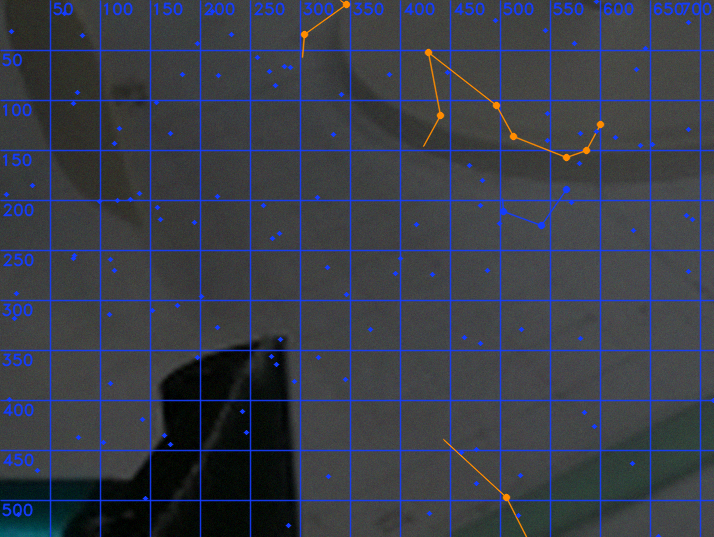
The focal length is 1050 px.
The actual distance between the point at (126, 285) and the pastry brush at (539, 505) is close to 15.4 cm.
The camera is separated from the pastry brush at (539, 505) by 23.2 cm.
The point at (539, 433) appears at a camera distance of 25.6 cm.
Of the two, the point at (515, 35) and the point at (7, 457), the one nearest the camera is the point at (7, 457).
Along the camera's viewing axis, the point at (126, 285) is 32.8 cm out.
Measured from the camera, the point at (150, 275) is 33.1 cm away.
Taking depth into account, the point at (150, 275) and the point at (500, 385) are 12.0 cm apart.
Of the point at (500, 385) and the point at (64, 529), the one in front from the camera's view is the point at (64, 529).
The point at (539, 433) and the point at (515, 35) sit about 18.7 cm from each other.
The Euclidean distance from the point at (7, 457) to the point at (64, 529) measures 22.3 cm.
